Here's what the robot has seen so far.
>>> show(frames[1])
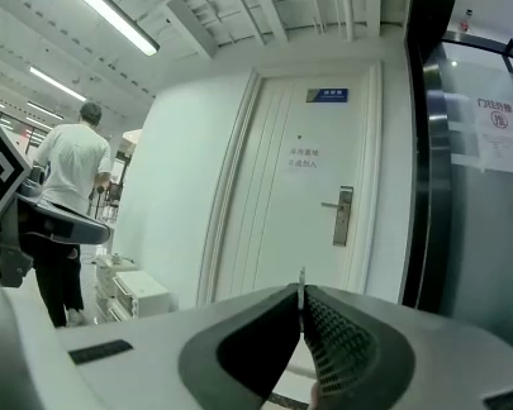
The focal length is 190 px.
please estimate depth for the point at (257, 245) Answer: 118.5 cm.
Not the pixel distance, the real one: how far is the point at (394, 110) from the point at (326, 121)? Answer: 48.4 cm.
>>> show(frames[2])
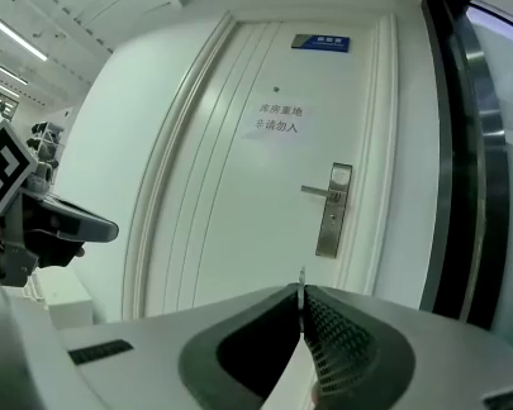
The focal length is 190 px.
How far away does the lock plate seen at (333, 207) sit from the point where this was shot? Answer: 63.1 cm.
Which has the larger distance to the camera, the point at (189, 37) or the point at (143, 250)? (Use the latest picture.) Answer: The point at (189, 37).
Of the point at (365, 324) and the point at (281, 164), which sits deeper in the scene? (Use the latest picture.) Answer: The point at (281, 164).
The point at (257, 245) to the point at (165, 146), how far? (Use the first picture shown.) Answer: 132.5 cm.
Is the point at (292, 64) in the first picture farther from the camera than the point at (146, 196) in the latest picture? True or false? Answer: True.
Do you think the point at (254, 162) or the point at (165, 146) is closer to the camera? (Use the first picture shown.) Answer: The point at (254, 162).
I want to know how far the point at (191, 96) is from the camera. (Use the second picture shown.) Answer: 92.2 cm.
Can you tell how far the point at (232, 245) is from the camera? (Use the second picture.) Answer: 73.5 cm.
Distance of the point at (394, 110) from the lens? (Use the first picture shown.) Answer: 96.8 cm.
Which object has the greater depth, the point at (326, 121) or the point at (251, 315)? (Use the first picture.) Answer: The point at (326, 121).
